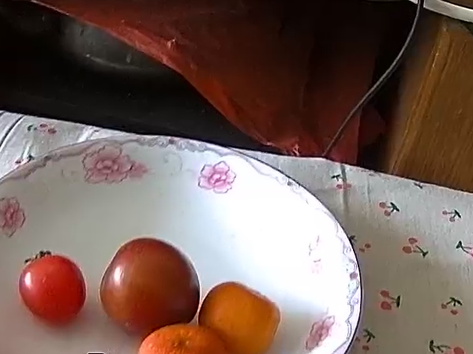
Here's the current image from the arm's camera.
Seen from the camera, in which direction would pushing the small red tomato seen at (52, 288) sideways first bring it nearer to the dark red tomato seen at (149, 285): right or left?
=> right
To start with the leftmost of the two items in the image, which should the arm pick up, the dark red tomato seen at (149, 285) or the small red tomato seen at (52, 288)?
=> the small red tomato
